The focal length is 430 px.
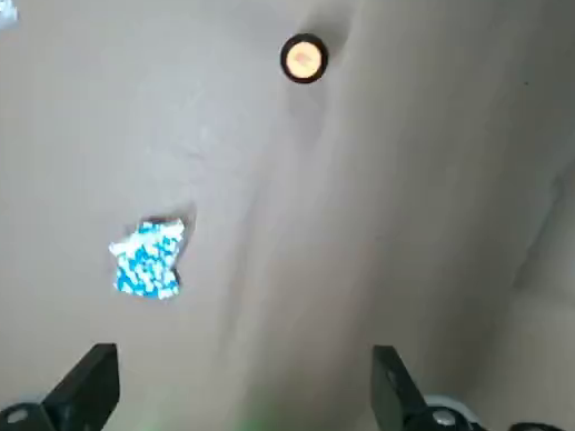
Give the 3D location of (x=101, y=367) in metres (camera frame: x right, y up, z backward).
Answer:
(-0.055, -0.045, -0.125)

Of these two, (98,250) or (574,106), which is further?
(98,250)

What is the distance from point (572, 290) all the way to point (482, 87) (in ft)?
0.932

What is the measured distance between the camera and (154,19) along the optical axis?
0.447 metres

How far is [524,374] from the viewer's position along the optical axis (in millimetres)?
594

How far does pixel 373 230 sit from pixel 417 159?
3.87 inches

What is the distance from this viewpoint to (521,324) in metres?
0.565

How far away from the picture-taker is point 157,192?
518 millimetres

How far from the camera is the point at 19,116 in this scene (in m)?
0.490

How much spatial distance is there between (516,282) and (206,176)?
40.3 centimetres

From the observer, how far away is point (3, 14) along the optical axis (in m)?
0.450

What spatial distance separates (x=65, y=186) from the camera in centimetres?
52.0

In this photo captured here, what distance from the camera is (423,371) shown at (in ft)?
1.967

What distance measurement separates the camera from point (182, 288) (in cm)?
56.6

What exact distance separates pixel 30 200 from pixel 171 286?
208 millimetres

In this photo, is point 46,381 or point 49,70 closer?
point 49,70

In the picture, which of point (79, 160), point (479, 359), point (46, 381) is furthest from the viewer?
point (46, 381)

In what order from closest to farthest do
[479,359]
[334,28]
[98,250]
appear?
[334,28] < [98,250] < [479,359]

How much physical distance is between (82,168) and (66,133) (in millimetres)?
44

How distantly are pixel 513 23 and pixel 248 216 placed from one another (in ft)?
1.138

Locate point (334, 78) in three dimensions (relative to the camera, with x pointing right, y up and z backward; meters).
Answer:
(0.050, 0.147, -0.464)

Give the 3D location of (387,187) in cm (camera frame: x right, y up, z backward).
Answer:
(11.6, 3.3, -50.6)

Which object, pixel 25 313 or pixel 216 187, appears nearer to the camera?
pixel 216 187
